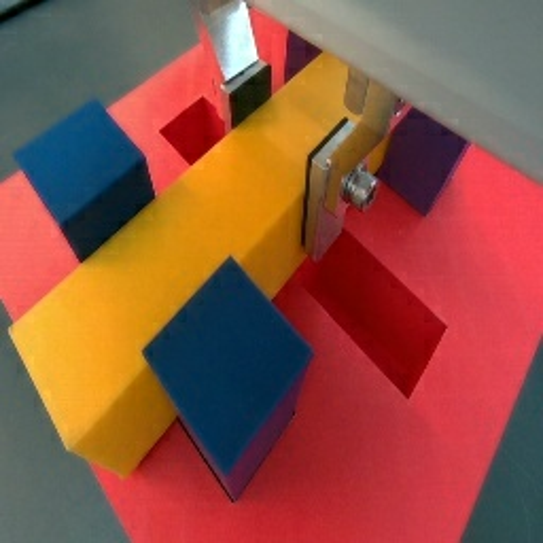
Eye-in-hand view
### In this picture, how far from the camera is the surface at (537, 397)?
19.1 cm

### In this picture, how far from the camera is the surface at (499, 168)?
18.6 cm

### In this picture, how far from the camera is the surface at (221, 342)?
8.1 cm

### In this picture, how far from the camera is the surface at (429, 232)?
16.6 cm

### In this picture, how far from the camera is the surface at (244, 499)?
11.6 cm

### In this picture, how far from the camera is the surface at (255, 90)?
13.3 cm

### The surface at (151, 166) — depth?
17.7 cm

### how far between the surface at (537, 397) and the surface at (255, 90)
20.4 cm

